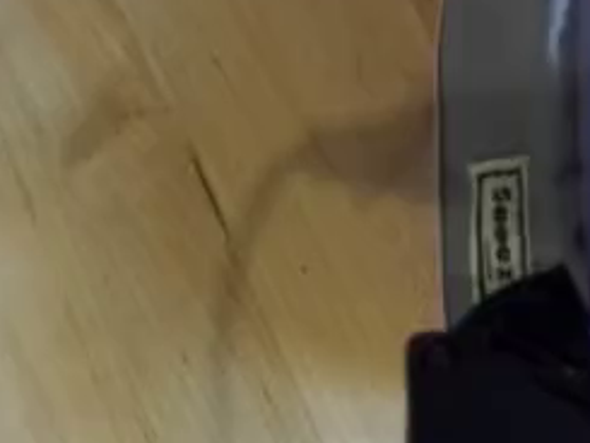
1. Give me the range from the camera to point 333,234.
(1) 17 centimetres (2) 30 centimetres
(2)
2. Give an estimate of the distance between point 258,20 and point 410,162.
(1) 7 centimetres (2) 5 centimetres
(1)
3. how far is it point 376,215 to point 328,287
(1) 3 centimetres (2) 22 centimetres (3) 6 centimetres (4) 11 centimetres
(1)
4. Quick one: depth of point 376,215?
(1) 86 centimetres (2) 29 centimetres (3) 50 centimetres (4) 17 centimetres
(2)
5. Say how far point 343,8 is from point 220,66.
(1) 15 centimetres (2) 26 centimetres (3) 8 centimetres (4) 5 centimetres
(4)
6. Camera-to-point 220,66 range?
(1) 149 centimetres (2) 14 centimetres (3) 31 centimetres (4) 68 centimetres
(3)
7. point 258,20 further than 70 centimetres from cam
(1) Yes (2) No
(2)
